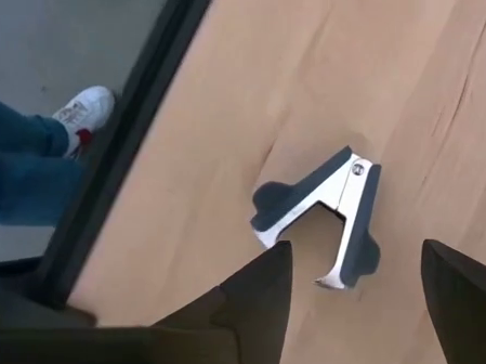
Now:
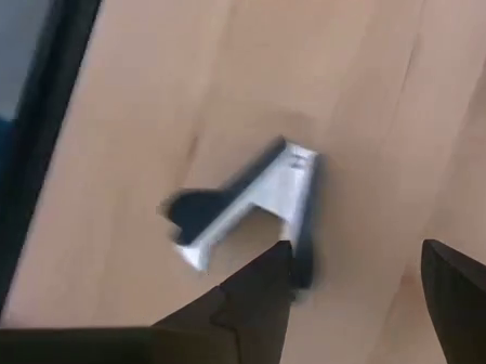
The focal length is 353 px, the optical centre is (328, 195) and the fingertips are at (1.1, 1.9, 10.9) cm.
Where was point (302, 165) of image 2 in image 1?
[363, 173]
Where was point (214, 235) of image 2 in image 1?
[286, 225]
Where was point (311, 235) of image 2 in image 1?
[367, 234]
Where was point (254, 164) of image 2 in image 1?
[325, 167]
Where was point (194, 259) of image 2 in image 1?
[267, 244]
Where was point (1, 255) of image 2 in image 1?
[78, 240]
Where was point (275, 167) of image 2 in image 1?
[341, 172]
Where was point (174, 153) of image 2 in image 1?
[248, 153]
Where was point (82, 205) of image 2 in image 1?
[160, 195]
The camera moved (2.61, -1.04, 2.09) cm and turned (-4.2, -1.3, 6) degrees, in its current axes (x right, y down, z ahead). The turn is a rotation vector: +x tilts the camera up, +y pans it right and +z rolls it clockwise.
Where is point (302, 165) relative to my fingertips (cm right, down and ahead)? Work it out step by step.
Same point in image 1: (363, 173)
Lens distortion: small
With the camera's turn undone = (363, 173) rotated by (4.2, 1.3, -6) degrees = (368, 143)
Disparity in x = 368 - 302 = 66 px
Pixels from centre = 368 - 328 = 40 px
Depth = (focal length × move right - pixels from centre × move ahead) / disparity = (353 × 2.61 - 40 × 2.09) / 66 = (921.33 - 83.6) / 66 = 837.73 / 66 = 12.7 cm
Right of the camera = (x - centre x) × depth / focal length = (302 - 328) × 12.7 / 353 = -0.9 cm
Down from the camera = (y - centre y) × depth / focal length = (165 - 195) × 12.7 / 353 = -1.1 cm
Offset = (right, down, depth) - fingertips = (-0.9, -1.1, 12.7) - (1.1, 1.9, 10.9) = (-2.0, -3.0, 1.8) cm
Would the fingertips close on that exact spot? no
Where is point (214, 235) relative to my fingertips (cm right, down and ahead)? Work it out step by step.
Same point in image 1: (286, 225)
Lens distortion: small
With the camera's turn undone = (286, 225) rotated by (4.2, 1.3, -6) degrees = (296, 203)
Disparity in x = 296 - 214 = 82 px
Pixels from centre = 296 - 328 = -32 px
Depth = (focal length × move right - pixels from centre × move ahead) / disparity = (353 × 2.61 - (-32) × 2.09) / 82 = (921.33 - (-66.88)) / 82 = 988.21 / 82 = 12.1 cm
Right of the camera = (x - centre x) × depth / focal length = (214 - 328) × 12.1 / 353 = -3.9 cm
Down from the camera = (y - centre y) × depth / focal length = (235 - 195) × 12.1 / 353 = 1.4 cm
Offset = (right, down, depth) - fingertips = (-3.9, 1.4, 12.1) - (1.1, 1.9, 10.9) = (-5.0, -0.5, 1.2) cm
Would the fingertips close on that exact spot? maybe
